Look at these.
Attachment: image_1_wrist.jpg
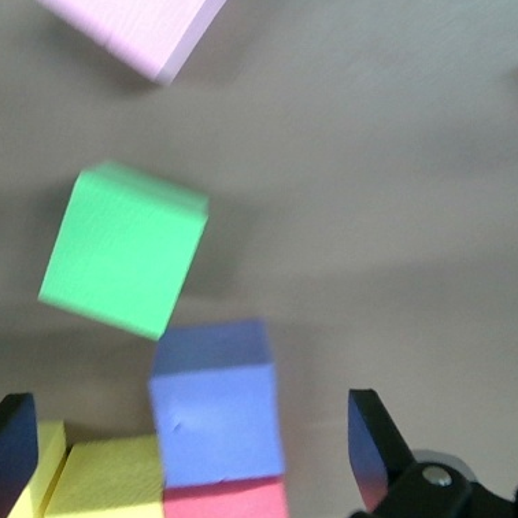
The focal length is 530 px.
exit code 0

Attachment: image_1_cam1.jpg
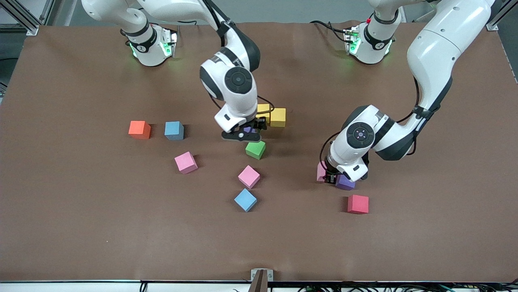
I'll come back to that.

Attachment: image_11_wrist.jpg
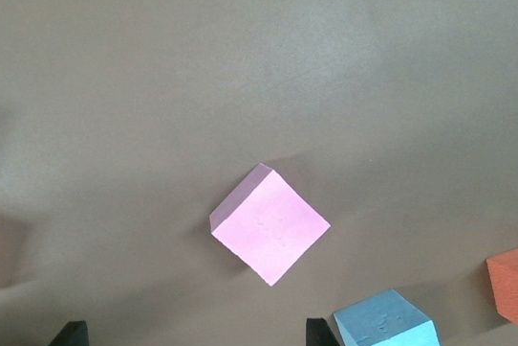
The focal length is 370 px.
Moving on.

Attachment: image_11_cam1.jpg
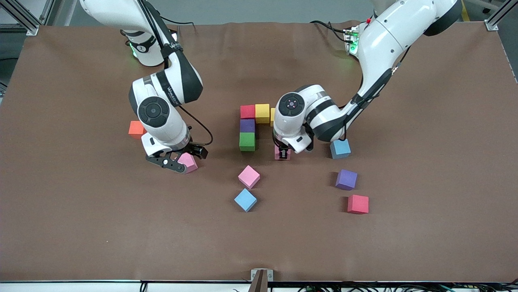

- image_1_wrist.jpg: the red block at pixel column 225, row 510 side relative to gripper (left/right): Right.
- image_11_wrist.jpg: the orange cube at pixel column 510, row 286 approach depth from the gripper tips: 15.3 cm.
